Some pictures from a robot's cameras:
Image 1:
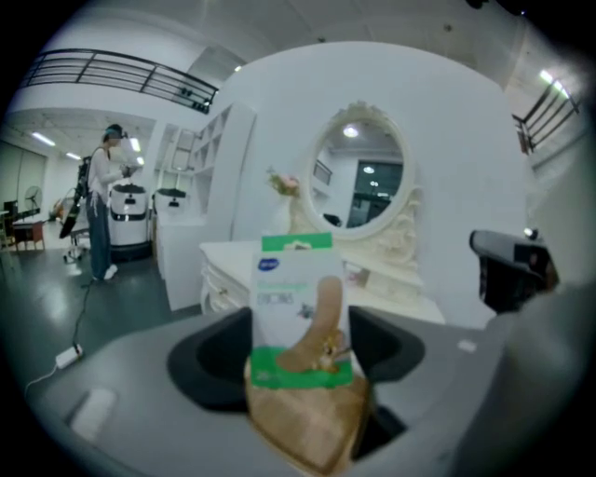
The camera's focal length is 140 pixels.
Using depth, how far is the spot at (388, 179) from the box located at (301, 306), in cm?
64

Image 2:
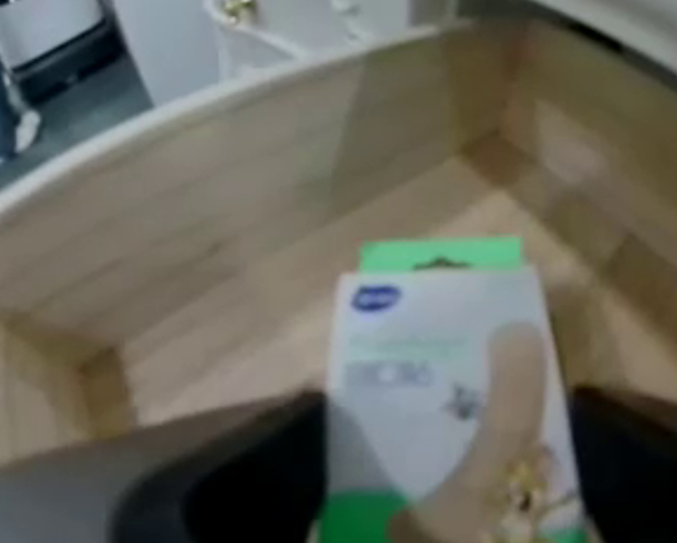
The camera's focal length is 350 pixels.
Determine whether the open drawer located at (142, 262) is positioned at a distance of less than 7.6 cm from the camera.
No.

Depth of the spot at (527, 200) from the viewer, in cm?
16

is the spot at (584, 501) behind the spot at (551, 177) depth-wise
No.

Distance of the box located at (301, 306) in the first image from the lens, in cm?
8

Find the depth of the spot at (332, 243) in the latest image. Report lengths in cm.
16

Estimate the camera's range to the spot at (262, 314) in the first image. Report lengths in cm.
8

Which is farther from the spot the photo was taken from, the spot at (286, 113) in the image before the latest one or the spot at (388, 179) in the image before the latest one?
spot at (286, 113) in the image before the latest one

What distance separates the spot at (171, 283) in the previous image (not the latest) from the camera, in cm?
86

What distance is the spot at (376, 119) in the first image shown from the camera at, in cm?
48

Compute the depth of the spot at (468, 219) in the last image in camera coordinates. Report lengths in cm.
16

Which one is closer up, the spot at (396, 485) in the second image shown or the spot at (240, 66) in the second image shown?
spot at (396, 485) in the second image shown

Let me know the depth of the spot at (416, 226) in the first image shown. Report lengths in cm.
47

